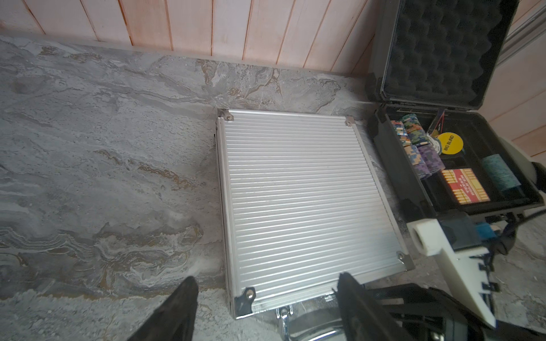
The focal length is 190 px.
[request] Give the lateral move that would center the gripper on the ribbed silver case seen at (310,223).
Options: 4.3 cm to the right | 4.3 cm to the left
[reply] 4.3 cm to the right
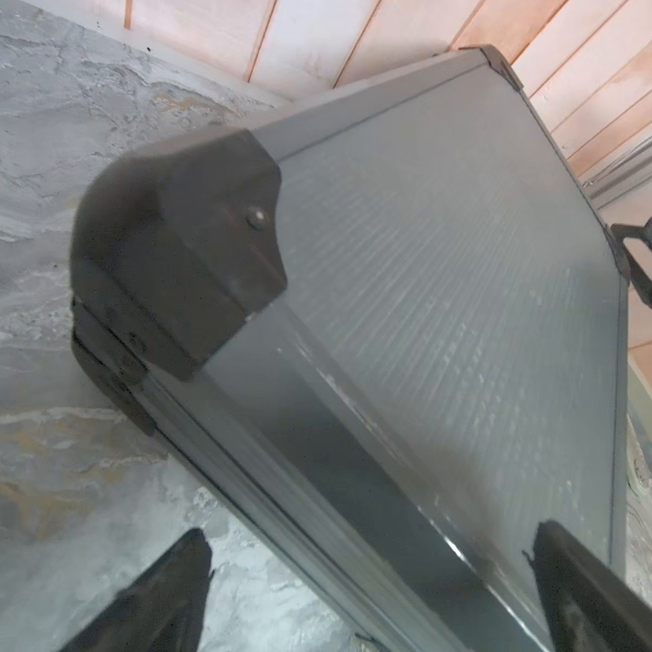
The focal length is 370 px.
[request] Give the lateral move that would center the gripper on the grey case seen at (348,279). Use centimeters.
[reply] 0.7 cm to the left
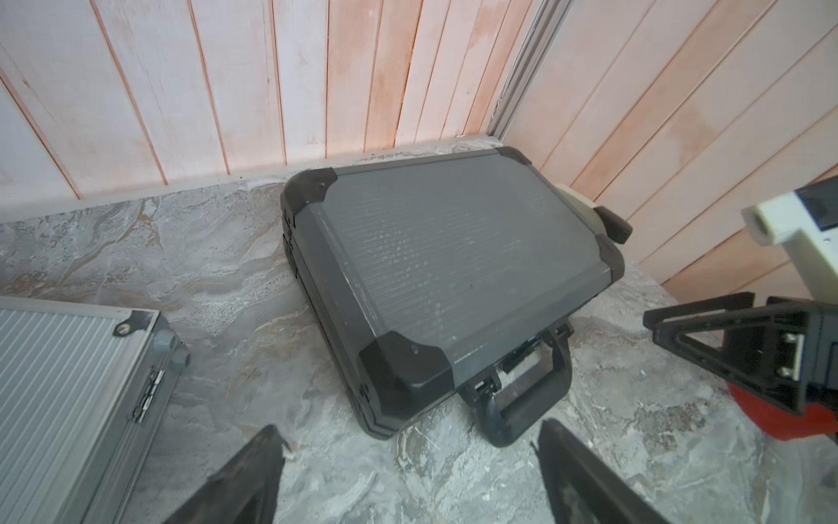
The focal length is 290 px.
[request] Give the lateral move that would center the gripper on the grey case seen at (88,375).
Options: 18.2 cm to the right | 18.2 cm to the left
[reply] 18.2 cm to the left
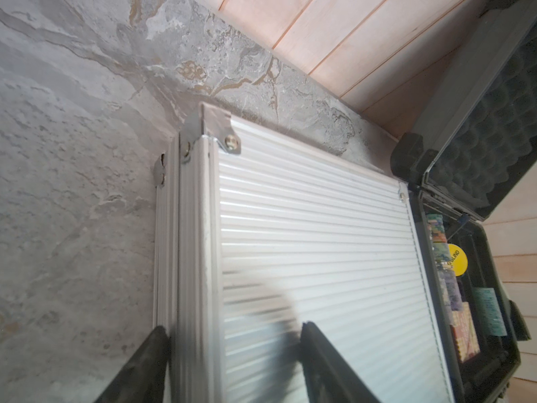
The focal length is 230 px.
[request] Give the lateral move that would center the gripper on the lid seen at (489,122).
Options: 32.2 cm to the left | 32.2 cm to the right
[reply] 32.2 cm to the right
